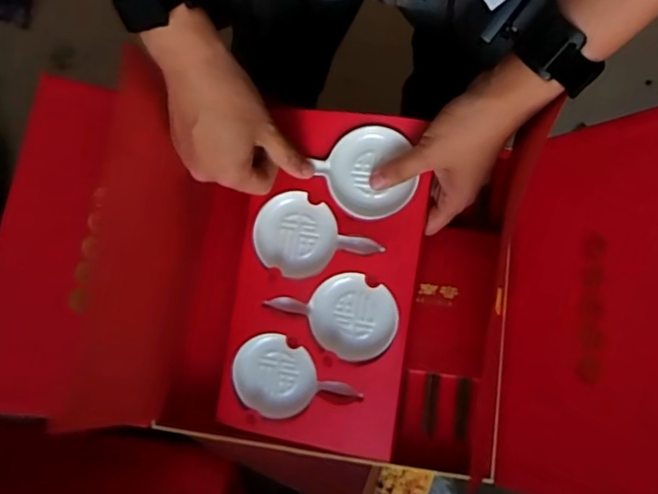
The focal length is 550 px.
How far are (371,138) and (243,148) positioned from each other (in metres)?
0.107

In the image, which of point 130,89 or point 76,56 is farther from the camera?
point 76,56

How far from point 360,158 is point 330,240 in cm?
7.2

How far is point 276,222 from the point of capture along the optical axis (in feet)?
1.545

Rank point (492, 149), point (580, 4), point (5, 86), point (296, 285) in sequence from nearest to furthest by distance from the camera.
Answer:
point (580, 4) → point (492, 149) → point (296, 285) → point (5, 86)

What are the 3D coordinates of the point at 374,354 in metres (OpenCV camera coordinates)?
(0.037, 0.087, 0.446)

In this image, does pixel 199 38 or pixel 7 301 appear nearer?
pixel 199 38

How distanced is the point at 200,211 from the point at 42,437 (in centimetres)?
31.6

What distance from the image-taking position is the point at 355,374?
441mm

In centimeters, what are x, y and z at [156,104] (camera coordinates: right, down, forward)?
(-13.5, -11.2, 42.9)

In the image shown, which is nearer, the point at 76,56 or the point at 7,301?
the point at 7,301

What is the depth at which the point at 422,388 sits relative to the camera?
473mm

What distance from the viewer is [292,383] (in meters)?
0.466

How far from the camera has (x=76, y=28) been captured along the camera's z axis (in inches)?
53.79

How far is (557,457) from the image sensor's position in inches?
15.52

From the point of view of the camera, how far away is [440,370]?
1.553ft

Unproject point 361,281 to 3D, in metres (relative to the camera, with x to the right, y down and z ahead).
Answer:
(0.027, 0.028, 0.442)

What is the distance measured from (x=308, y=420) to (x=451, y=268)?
180mm

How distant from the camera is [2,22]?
1360 millimetres

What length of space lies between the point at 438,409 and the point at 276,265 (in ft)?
0.609

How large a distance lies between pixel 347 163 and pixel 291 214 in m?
0.064

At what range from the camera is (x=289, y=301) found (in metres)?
0.457

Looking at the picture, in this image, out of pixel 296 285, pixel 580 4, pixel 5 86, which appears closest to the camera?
pixel 580 4
